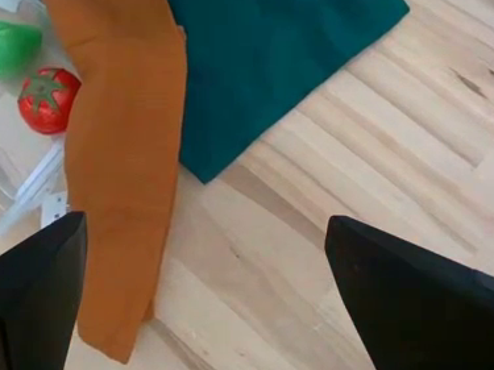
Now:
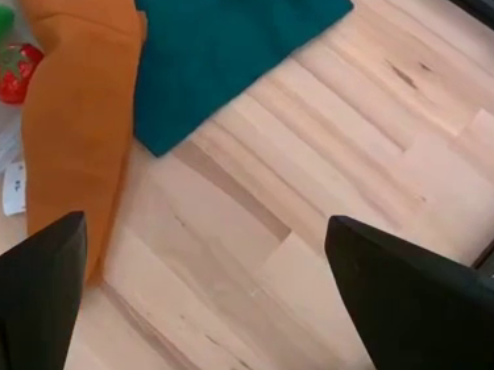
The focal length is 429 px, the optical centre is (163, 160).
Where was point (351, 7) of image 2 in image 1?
[406, 11]
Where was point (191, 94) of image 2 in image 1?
[238, 113]
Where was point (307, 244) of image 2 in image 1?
hidden
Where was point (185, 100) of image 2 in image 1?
[231, 121]
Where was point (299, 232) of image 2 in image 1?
hidden
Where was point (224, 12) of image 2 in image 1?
[268, 22]
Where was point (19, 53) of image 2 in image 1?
[52, 79]
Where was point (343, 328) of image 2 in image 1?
hidden
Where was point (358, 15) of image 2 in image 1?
[415, 19]
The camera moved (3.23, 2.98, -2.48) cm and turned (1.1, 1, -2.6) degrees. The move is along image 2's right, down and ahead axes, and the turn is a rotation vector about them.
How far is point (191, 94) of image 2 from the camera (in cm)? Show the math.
Match in image 1: (238, 113)
Lens distortion: small
Corrected for the turn = (238, 113) rotated by (-1.1, -1, 2.6) degrees = (232, 125)
Parallax in x = 232 - 191 = 41 px
Pixels from centre = 232 - 163 = 69 px
Depth = (focal length · move right - pixels from centre · move ahead) / parallax = (429 · 3.23 - 69 · (-2.48)) / 41 = (1385.67 - (-171.12)) / 41 = 1556.79 / 41 = 38.0 cm
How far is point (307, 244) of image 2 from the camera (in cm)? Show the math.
Match in image 1: hidden, so can't triangulate
Depth ≈ 35.0 cm
